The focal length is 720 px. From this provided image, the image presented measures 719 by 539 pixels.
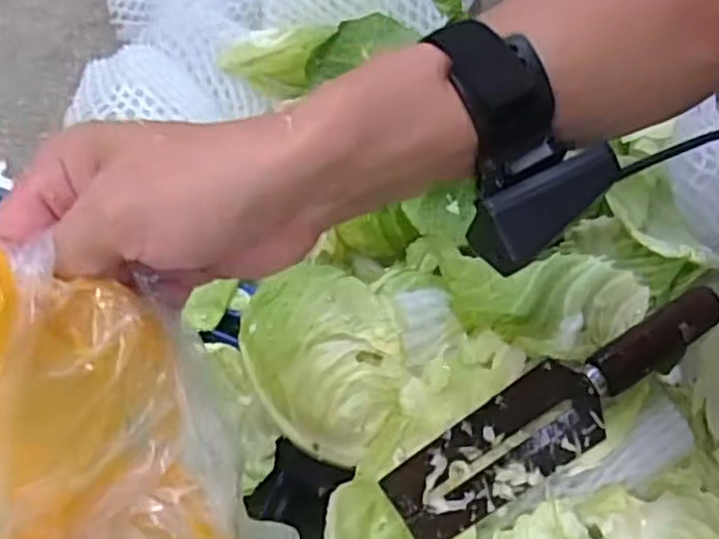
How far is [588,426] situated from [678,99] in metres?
0.204

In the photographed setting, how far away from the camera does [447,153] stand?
295 millimetres

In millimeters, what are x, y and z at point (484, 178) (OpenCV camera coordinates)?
(55, -38, 311)

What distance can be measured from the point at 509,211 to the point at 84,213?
6.27 inches

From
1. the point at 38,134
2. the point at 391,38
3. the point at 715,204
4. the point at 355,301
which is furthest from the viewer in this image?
the point at 38,134

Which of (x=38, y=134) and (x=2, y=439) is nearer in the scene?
(x=2, y=439)

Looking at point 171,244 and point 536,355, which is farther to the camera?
point 536,355

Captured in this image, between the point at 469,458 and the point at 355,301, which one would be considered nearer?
the point at 469,458

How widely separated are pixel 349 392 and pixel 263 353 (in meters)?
0.065

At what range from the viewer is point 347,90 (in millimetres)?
278

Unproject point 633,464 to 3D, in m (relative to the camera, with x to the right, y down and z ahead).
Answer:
(0.169, 0.120, 0.419)

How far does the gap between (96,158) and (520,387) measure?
289 mm

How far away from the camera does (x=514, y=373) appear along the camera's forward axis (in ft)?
1.471

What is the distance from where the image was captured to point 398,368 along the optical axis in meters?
0.450

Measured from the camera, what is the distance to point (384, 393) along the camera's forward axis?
0.449 metres

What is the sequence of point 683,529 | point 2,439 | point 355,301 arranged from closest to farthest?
1. point 2,439
2. point 683,529
3. point 355,301

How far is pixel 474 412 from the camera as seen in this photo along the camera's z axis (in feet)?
1.447

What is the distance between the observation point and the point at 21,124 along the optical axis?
835 mm

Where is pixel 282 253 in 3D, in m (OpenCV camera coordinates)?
(-0.029, -0.005, 0.290)

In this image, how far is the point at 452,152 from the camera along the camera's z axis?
0.972ft

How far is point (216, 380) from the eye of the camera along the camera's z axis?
500 mm

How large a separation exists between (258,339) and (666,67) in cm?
29.2

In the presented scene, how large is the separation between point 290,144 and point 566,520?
10.43 inches
